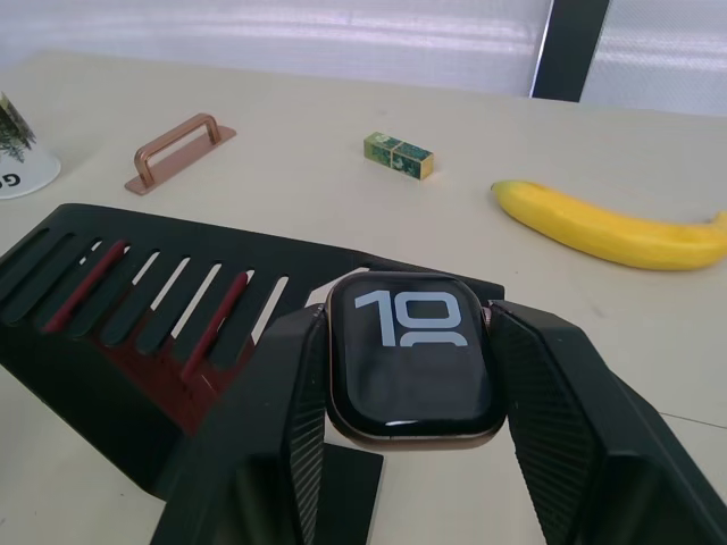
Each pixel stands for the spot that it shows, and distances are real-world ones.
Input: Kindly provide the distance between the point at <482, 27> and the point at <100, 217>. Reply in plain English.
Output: The distance separating the point at <482, 27> and the point at <100, 217> is roughly 0.650 m.
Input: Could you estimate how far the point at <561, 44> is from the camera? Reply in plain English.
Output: The depth at the point at <561, 44> is 0.614 m.
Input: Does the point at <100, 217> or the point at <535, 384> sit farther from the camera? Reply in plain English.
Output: Of the point at <100, 217> and the point at <535, 384>, the more distant from the viewpoint is the point at <100, 217>.
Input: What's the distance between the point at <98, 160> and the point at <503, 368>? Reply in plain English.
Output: In the real scene, the point at <98, 160> and the point at <503, 368> are separated by 0.524 m, point to point.
